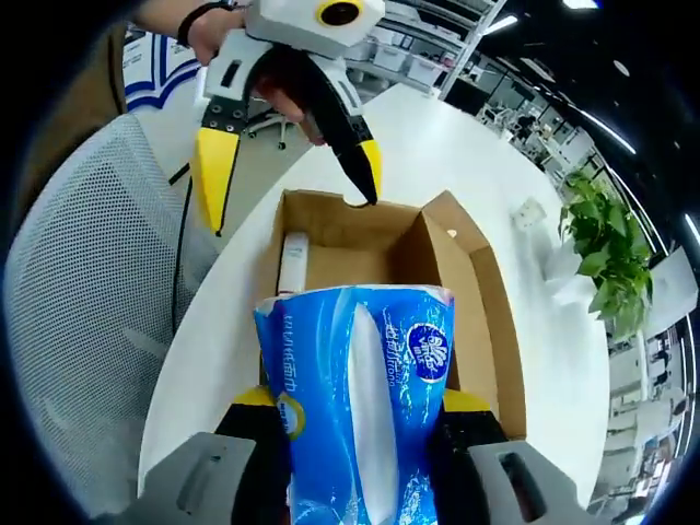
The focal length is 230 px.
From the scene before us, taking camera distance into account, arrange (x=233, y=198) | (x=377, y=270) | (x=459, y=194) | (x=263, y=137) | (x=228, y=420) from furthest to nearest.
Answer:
(x=263, y=137), (x=233, y=198), (x=459, y=194), (x=377, y=270), (x=228, y=420)

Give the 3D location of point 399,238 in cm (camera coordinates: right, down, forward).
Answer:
(4.8, -5.4, 28.6)

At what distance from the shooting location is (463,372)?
0.180 metres

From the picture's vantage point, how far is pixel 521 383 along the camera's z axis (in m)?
0.236

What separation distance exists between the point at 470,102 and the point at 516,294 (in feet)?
7.773

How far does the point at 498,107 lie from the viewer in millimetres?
3144

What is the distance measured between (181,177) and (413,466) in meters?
1.921

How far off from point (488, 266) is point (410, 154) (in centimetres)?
33.4

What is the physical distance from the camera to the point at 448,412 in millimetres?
76

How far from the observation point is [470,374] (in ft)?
0.639

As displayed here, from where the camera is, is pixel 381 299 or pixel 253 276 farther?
pixel 253 276

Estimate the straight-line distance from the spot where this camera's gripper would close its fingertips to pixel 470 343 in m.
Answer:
0.139

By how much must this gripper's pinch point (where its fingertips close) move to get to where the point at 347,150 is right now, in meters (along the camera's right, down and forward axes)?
(-0.022, -0.152, 0.023)

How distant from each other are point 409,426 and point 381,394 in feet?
0.055

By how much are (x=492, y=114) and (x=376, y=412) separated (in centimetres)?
508.5

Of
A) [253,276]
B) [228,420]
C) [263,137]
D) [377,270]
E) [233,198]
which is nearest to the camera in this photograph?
[228,420]

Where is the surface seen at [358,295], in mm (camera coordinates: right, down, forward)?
(-1, 5, 89)

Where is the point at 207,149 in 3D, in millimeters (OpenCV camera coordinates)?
(-68, -58, 72)

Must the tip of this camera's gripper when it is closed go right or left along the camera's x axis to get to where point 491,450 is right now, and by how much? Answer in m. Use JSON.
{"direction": "right", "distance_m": 0.029}

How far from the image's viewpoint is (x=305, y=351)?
7.8cm

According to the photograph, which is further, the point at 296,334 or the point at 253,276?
the point at 253,276

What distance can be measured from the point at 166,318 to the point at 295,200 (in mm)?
199

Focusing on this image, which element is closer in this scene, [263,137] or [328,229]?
[328,229]

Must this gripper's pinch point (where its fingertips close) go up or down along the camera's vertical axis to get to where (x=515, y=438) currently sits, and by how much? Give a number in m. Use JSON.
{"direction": "down", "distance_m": 0.156}

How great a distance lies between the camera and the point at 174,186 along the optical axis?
1.128m

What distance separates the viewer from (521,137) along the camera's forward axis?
11.121 ft

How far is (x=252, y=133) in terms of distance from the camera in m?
1.482
